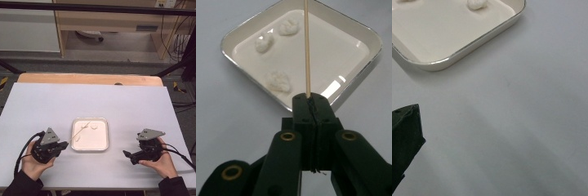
- Could you estimate how far the tray @ (366, 38) is from the camera?
- Around 22.4 cm.
- Can you tell if the spot at pixel (255, 87) is more than 10 cm away from the camera?
- Yep.
- If you stretched a string from the tray @ (366, 38) straight to the spot at pixel (226, 95), how long would it be?
- Around 18.2 cm.
- What distance is the spot at pixel (337, 165) from the camera at?
- Around 7.2 cm.
- From where the camera stands, is the spot at pixel (256, 144) or the spot at pixel (226, 95) closer?
- The spot at pixel (256, 144).
- The spot at pixel (233, 136) is how far from the camera?
- Around 16.4 cm.
